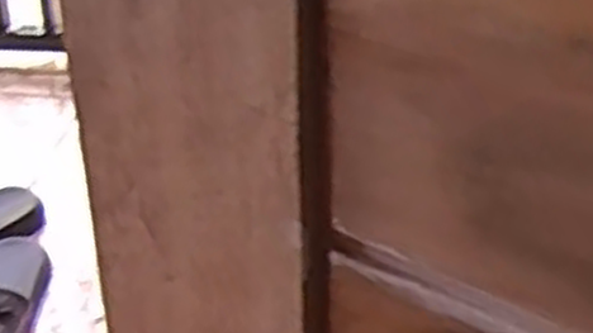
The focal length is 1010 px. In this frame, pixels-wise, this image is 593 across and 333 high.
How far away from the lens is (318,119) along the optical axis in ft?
0.99

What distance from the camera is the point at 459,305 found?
305 millimetres

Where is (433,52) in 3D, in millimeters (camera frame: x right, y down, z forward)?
(36, -30, 264)

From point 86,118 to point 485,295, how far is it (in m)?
0.17

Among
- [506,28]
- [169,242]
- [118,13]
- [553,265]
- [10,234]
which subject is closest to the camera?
[506,28]

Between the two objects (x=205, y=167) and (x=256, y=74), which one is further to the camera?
(x=205, y=167)

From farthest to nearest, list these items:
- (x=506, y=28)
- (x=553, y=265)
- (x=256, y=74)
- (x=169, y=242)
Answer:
(x=169, y=242), (x=256, y=74), (x=553, y=265), (x=506, y=28)

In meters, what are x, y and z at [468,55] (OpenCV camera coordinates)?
(0.044, -0.028, 0.258)

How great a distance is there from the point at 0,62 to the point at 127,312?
1.36 m

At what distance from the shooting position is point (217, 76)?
31.9cm

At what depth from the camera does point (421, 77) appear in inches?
10.70

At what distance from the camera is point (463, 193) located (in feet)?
0.93

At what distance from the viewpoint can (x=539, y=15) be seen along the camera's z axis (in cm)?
24.0

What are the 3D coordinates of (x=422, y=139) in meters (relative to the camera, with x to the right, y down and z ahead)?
(0.035, -0.007, 0.283)

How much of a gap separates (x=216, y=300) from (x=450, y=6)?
16.7cm

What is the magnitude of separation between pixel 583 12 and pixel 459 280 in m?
0.10

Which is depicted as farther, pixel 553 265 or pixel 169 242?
pixel 169 242

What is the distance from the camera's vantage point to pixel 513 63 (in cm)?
25.1

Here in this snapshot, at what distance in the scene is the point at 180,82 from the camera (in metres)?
0.34

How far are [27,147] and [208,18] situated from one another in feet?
3.99

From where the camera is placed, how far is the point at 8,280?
1176 mm

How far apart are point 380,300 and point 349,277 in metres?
0.01

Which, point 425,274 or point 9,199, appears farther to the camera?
point 9,199
